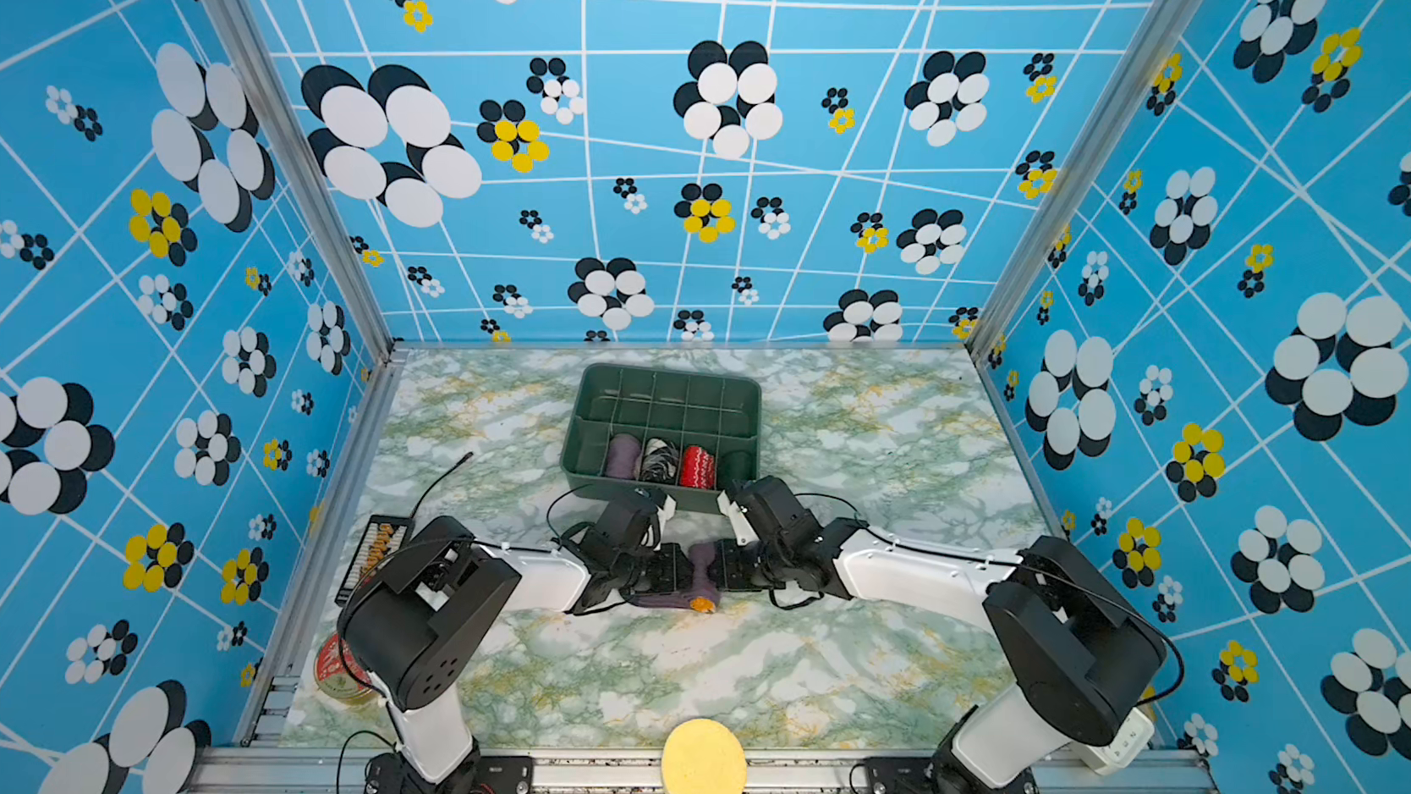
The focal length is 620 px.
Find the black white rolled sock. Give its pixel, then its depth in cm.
(660, 460), 97.8 cm
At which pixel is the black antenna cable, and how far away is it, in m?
(467, 456), 1.064 m
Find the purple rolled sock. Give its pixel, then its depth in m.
(624, 449), 0.998 m
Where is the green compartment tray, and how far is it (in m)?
(693, 435), 1.008 m
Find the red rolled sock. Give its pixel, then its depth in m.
(699, 465), 0.984 m
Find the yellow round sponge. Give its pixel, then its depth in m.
(705, 767), 0.737 m
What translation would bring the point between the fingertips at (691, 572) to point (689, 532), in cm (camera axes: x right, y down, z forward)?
0.1, -4.8, 5.8
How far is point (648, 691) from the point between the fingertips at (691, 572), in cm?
17.4
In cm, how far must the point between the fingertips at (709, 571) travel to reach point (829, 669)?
20.3
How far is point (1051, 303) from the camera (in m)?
1.049
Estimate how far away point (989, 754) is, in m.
0.607
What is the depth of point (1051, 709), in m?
0.478
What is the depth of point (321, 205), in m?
0.991
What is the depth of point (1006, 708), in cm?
55.3
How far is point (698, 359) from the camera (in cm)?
120.3
